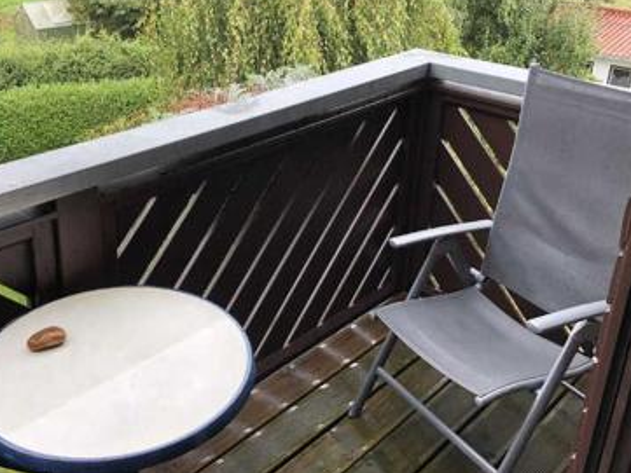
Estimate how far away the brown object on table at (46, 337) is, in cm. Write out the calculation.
Edges: (26, 345), (66, 333)
Actual span ≈ 7.4 cm
Span in the image = √((66 − 26)² + (345 − 333)²) = 42 px
Focal length ≈ 690 px
Distance from the camera = focal length × actual span ÷ span in the image = 690 × 7.4 ÷ 42 = 121.6 cm
